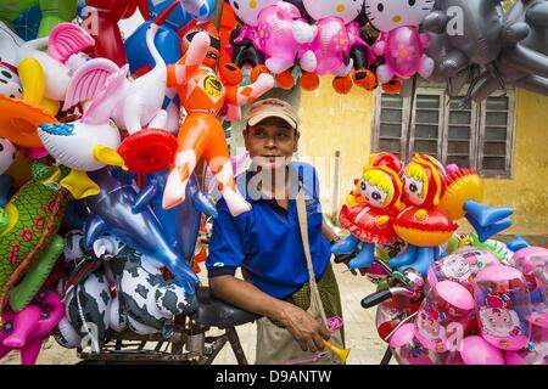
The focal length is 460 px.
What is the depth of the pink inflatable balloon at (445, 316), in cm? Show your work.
Opposite edges: (461, 284), (428, 349)
True size ≈ 22.1 cm
Apparent size = √((461 − 428)² + (349 − 284)²) = 73 px
Depth = focal length × true size ÷ apparent size = 460 × 22.1 ÷ 73 = 139.3 cm
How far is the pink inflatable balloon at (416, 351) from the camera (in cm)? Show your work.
Opposite edges: (392, 354), (447, 354)
True size ≈ 17.8 cm
Apparent size = 447 − 392 = 55 px
Depth = focal length × true size ÷ apparent size = 460 × 17.8 ÷ 55 = 148.9 cm
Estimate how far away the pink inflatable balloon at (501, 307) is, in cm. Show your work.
Opposite edges: (498, 263), (506, 351)
True size ≈ 25.2 cm
Apparent size = √((506 − 498)² + (351 − 263)²) = 88 px
Depth = focal length × true size ÷ apparent size = 460 × 25.2 ÷ 88 = 131.7 cm
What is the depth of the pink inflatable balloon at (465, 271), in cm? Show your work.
Opposite edges: (435, 262), (498, 261)
True size ≈ 19.9 cm
Apparent size = √((498 − 435)² + (262 − 261)²) = 63 px
Depth = focal length × true size ÷ apparent size = 460 × 19.9 ÷ 63 = 145.3 cm
